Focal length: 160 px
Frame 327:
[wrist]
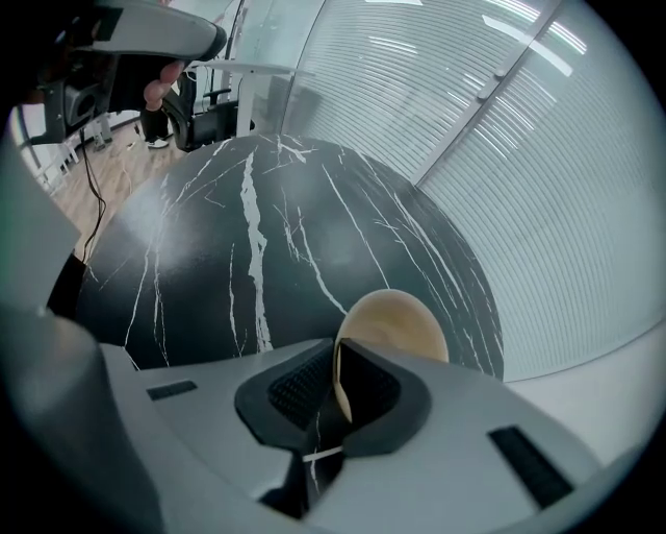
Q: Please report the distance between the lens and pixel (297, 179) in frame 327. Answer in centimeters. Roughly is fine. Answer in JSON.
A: {"result_cm": 24}
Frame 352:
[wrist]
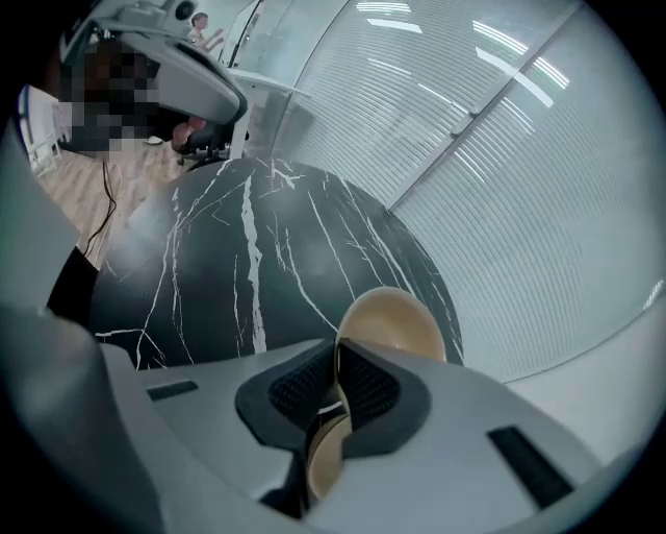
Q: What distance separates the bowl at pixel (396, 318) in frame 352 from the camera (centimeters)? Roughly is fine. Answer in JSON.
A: {"result_cm": 15}
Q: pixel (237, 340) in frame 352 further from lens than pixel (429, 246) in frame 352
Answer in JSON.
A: {"result": false}
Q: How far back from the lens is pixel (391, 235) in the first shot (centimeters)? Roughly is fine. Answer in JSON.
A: {"result_cm": 26}
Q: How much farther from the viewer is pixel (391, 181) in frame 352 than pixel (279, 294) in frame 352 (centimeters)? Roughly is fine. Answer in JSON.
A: {"result_cm": 41}
